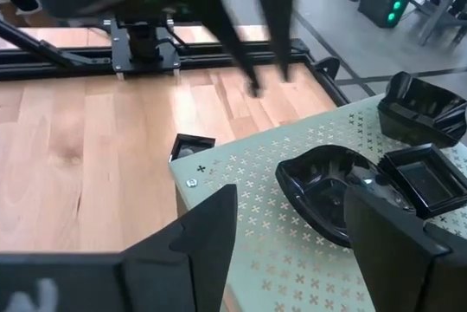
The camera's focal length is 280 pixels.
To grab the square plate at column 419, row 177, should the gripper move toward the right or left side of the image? right
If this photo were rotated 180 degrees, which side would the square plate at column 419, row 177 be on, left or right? left
